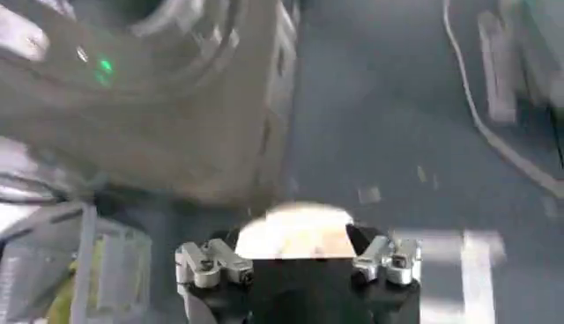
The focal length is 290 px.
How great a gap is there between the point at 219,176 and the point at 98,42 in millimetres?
244

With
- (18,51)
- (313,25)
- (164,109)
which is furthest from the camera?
(313,25)

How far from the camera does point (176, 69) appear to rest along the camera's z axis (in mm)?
421

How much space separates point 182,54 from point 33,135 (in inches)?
8.73

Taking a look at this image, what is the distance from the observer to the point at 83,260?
0.582m

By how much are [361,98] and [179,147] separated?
40.0 centimetres

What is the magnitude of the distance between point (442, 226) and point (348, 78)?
0.365 meters

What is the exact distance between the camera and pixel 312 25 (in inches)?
30.06

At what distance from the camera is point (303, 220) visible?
429 millimetres

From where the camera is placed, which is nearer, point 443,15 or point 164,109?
point 164,109

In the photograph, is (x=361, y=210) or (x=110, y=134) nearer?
(x=110, y=134)

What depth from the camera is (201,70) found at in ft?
1.511

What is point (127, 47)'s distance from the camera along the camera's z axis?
0.363m

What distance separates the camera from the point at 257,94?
57.6cm

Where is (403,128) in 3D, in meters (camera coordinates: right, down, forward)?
(0.235, -0.064, 0.564)

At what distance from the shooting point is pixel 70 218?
0.682 m

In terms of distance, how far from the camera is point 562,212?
0.418m

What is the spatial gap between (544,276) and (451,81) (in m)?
0.349

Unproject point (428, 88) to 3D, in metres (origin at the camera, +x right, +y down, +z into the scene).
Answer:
(0.287, -0.144, 0.568)

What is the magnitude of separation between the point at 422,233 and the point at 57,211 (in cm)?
78.4

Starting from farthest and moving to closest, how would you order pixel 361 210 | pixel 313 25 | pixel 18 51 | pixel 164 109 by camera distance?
pixel 313 25 > pixel 361 210 > pixel 164 109 > pixel 18 51

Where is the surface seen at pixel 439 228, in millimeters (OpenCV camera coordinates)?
(263, 111, 484)
